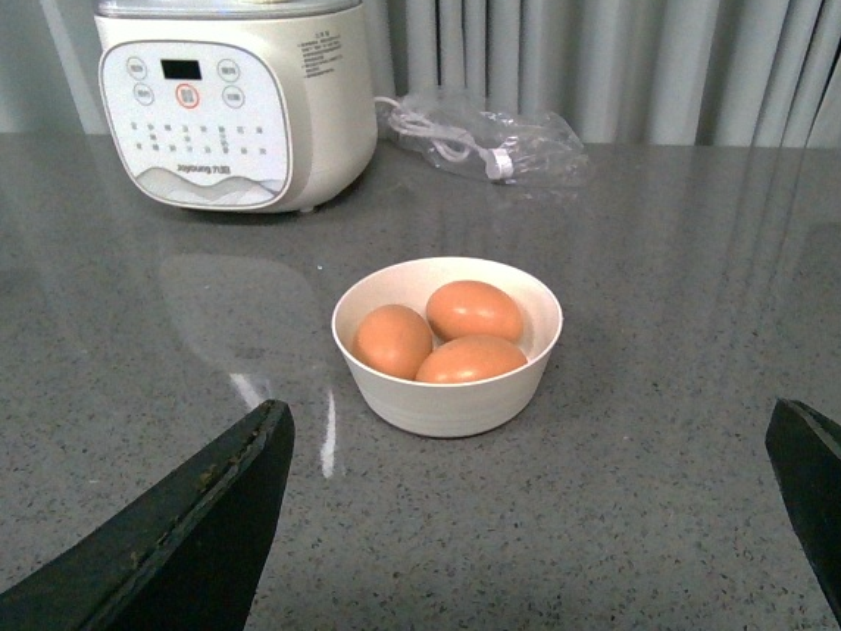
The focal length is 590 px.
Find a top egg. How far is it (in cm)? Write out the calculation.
Location: (462, 308)
Opposite edges: (427, 309), (519, 311)
Apparent size = √((519 - 427)² + (311 - 309)²) = 92 px
Real size ≈ 5.2 cm
Distance from the camera = focal length · real size / apparent size = 590 · 5.2 / 92 = 33.3 cm
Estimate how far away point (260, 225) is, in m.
0.506
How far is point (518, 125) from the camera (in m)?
0.613
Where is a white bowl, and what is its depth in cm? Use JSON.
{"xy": [422, 409], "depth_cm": 27.1}
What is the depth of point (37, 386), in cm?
32.6
